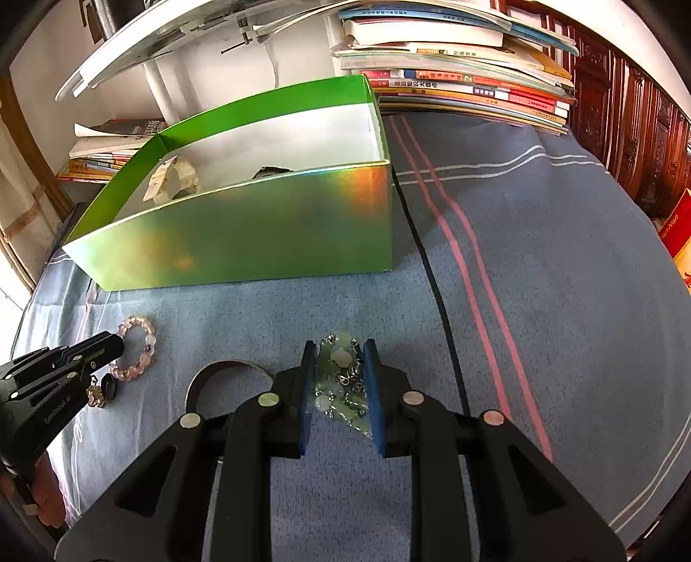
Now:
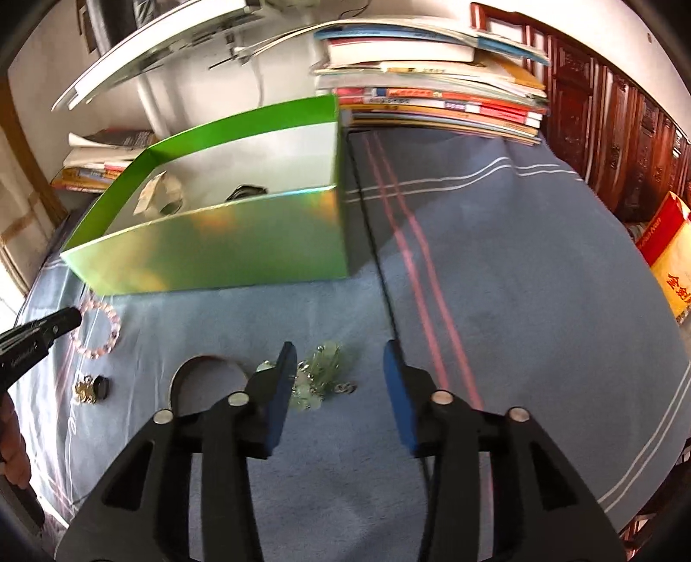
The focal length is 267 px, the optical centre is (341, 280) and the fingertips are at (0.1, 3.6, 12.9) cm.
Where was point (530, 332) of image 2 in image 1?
[582, 332]
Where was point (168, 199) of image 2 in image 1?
[181, 185]
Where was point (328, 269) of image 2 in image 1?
[370, 260]
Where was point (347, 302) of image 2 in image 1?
[392, 297]
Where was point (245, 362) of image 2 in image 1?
[274, 368]
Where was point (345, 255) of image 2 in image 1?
[391, 242]
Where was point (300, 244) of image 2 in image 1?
[340, 230]
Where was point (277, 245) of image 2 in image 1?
[312, 231]
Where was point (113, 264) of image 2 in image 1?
[121, 255]
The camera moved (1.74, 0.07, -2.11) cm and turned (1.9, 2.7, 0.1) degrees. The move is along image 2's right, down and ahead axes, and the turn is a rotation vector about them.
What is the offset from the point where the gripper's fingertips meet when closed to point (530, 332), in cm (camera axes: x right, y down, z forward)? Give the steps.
Match in image 1: (582, 332)
Lens distortion: too large to triangulate
Depth by eye ≈ 13.7 cm
Right of the camera ≈ 12.1 cm
Down from the camera ≈ 3.3 cm
From the fingertips = (right, down, depth) - fingertips = (12.1, 3.3, 13.7) - (0.1, 3.6, 12.9) = (12.0, -0.3, 0.8) cm
Would the fingertips close on that exact spot? no
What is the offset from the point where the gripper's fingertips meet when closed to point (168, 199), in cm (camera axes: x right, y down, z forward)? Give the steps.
Match in image 1: (181, 185)
Lens distortion: too large to triangulate
Depth by eye ≈ 24.5 cm
Right of the camera ≈ -19.6 cm
Down from the camera ≈ -9.2 cm
From the fingertips = (right, down, depth) - fingertips = (-19.6, -9.2, 24.5) - (0.1, 3.6, 12.9) = (-19.7, -12.8, 11.6) cm
Would the fingertips close on that exact spot? no
